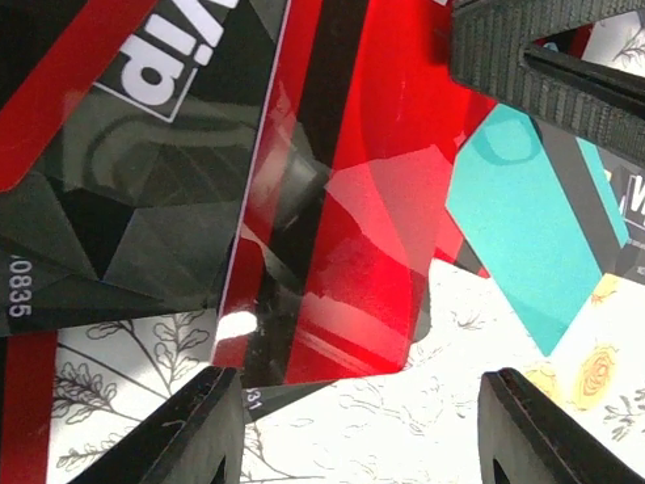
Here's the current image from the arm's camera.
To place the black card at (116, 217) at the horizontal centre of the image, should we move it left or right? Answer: right
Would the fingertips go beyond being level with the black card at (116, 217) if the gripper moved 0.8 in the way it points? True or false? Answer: true
